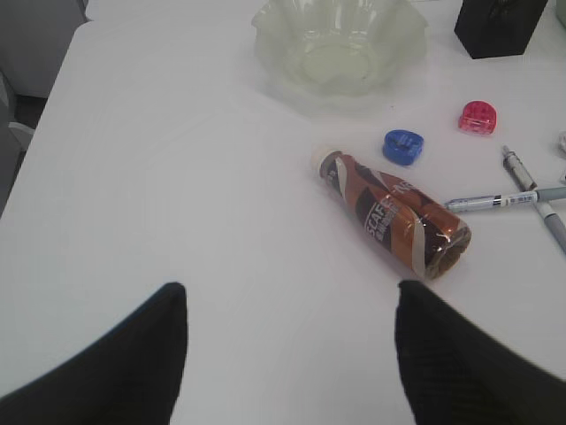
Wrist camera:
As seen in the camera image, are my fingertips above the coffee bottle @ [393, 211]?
No.

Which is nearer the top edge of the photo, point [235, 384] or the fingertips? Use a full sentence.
The fingertips are nearer the top of the photo than point [235, 384].

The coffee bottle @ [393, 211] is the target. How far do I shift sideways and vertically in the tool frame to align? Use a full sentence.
To line the gripper up with the coffee bottle @ [393, 211] in its own frame, it should move 8.8 centimeters right and 7.0 centimeters down.

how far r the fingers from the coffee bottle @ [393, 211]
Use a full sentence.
The gap from the gripper tips to the coffee bottle @ [393, 211] is around 26.2 centimeters.

